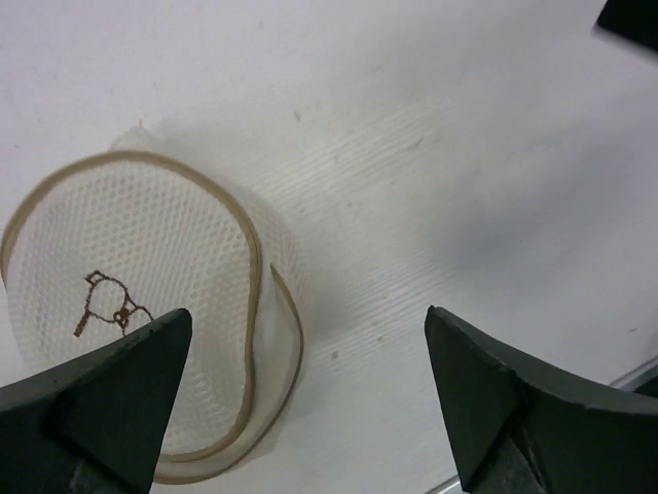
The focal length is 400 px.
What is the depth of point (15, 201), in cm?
24.5
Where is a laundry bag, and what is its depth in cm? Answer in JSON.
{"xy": [129, 236], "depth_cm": 19.9}
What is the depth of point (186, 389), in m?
0.193
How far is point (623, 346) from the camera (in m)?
0.278
